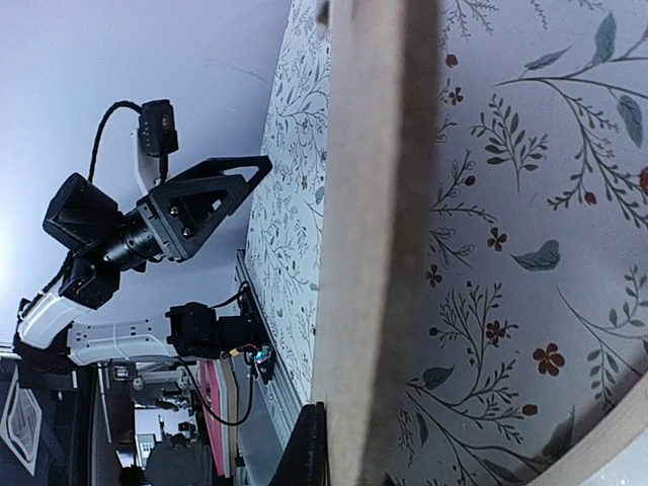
The distance between the lens and the surface at <550, 340> is 13.5 cm.
From the surface at <228, 206> to the surface at <550, 340> it is 24.1 cm.
A straight line from the surface at <625, 256> to the surface at <604, 404> would be 6.4 cm long.
Of the surface at <169, 457> and the surface at <604, 404>, the more distant from the viewpoint is the surface at <169, 457>.
From where the picture was taken, the surface at <441, 315> is about 20.3 cm away.
Judging by eye, the surface at <625, 256> is 10.4 cm from the camera.
The surface at <228, 206> is at a depth of 27.1 cm.
In camera coordinates, the surface at <211, 56> has a depth of 53.4 cm.
